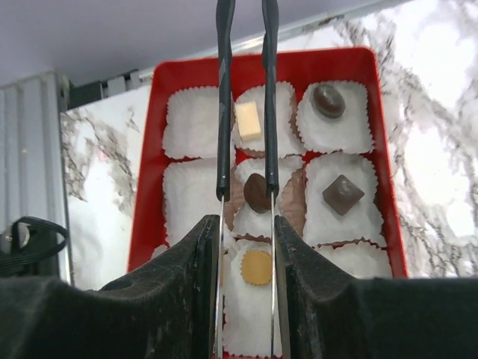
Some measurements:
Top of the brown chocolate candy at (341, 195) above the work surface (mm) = 23
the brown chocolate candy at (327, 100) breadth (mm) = 37
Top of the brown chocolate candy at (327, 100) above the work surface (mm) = 24
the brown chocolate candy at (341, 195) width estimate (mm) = 27
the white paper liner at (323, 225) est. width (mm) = 57
